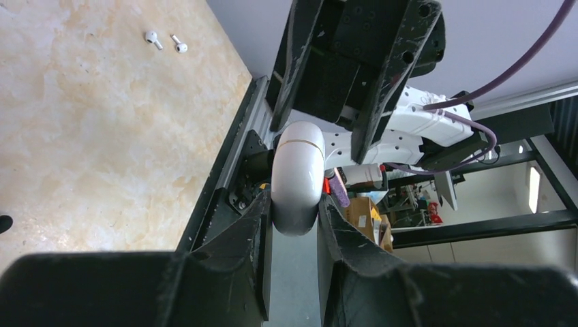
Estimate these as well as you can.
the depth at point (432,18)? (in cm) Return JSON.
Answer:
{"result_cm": 18.9}
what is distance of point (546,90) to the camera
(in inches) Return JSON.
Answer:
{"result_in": 28.4}
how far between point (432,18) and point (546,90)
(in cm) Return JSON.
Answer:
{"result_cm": 76.0}
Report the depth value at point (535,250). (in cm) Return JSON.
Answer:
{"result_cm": 395.3}
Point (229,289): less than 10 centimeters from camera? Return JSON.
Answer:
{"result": true}
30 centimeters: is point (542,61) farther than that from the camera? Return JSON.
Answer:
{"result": true}
